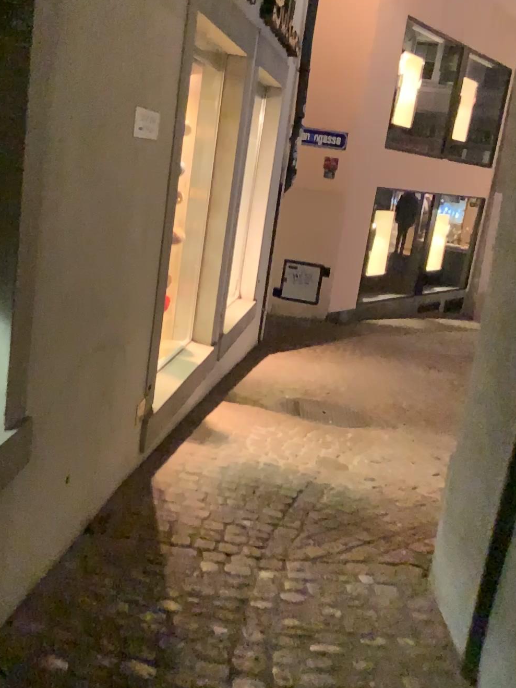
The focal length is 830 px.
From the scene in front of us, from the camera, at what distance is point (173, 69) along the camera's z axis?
135 inches

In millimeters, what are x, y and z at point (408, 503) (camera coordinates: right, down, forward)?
(757, 804, 4161)

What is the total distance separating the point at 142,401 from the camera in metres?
3.85

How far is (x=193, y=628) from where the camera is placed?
8.73ft

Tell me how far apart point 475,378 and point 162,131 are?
1.63 m

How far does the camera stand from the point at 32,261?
2186mm

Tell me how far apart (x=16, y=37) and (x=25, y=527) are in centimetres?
137

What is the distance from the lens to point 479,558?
8.73ft

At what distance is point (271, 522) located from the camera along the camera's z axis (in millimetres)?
3683

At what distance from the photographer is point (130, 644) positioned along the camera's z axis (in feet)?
8.17

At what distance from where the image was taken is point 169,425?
4720 millimetres

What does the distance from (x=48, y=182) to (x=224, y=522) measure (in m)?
1.86

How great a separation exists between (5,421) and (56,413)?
1.31ft

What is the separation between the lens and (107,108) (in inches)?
105

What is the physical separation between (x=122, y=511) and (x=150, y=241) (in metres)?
1.16

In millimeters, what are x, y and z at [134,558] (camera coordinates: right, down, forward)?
(-464, 807, 3100)

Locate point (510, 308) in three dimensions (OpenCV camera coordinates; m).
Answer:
(0.81, -0.12, 2.68)

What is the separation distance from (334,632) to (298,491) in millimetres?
1408
